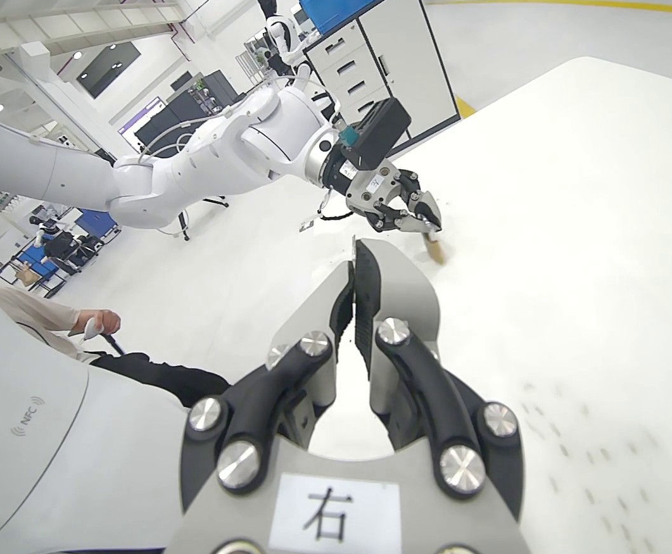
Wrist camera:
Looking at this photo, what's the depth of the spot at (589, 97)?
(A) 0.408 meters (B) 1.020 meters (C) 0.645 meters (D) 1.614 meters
A
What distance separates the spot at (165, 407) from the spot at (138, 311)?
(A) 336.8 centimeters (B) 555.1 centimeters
A
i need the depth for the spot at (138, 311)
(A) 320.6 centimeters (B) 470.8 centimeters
A
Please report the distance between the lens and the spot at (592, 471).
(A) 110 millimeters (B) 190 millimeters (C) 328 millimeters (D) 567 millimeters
B
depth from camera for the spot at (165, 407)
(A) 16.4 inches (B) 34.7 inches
A
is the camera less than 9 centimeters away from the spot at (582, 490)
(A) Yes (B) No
B
